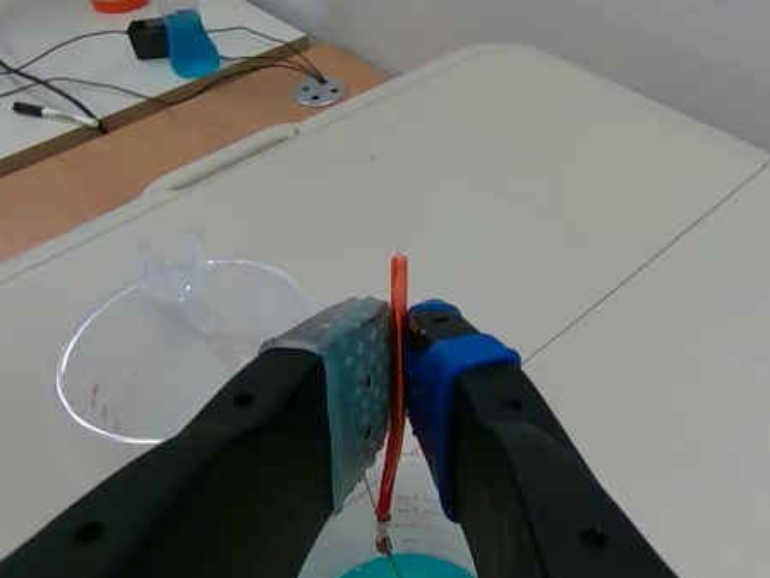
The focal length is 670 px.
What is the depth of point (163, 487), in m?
0.07
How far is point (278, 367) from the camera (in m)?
0.10
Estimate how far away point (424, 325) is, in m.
0.12
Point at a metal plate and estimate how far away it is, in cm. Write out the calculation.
Pixel: (309, 93)
Edges: (294, 91), (345, 91)
Apparent span = 345 - 294 = 51 px
Physical span: about 7.3 cm
Distance = focal length * physical span / apparent span = 670 * 7.3 / 51 = 95.9 cm
